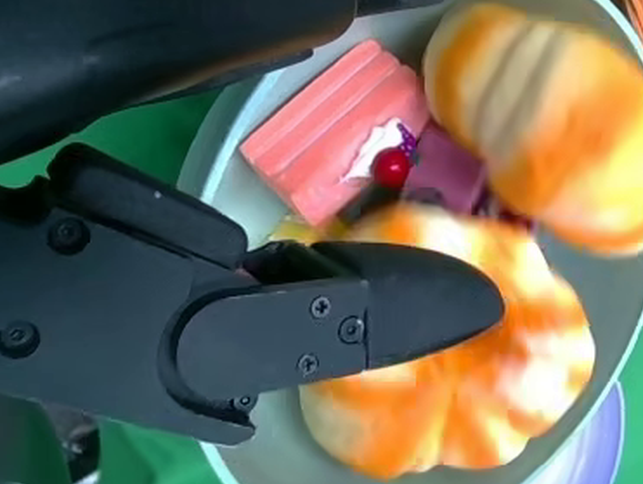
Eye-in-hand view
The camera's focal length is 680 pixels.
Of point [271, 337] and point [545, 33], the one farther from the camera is point [545, 33].
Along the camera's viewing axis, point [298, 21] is nine centimetres out.
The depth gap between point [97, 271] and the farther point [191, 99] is seventeen centimetres.
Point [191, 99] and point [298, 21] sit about eighteen centimetres from each other.
